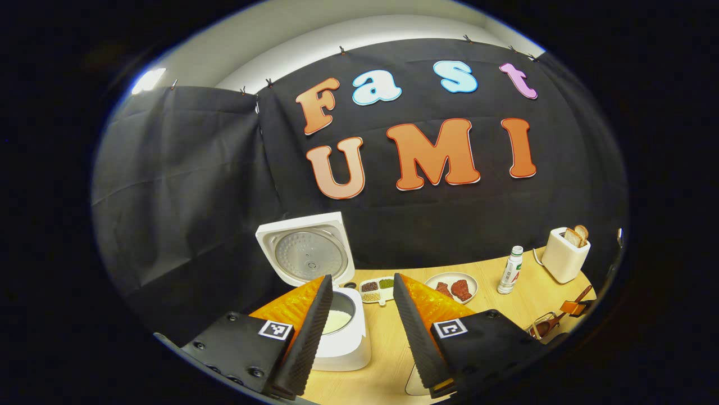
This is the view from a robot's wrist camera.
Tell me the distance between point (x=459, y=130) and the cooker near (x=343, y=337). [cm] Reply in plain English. Looks like 86 cm.
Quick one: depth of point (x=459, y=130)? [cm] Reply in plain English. Approximately 59 cm.
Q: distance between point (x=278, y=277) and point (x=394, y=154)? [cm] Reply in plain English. About 99 cm, straight-line.
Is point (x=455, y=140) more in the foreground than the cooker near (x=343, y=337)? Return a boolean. False
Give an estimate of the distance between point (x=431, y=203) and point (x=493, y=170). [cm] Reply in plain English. Straight line: 32 cm.
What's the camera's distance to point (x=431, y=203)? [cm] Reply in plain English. Approximately 72 cm.
